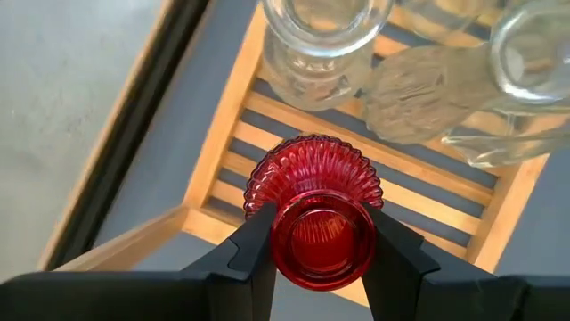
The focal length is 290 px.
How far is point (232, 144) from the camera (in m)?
0.246
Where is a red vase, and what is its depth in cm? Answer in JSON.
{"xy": [313, 175], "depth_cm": 10.4}
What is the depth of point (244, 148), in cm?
24.7
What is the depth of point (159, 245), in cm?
17.7
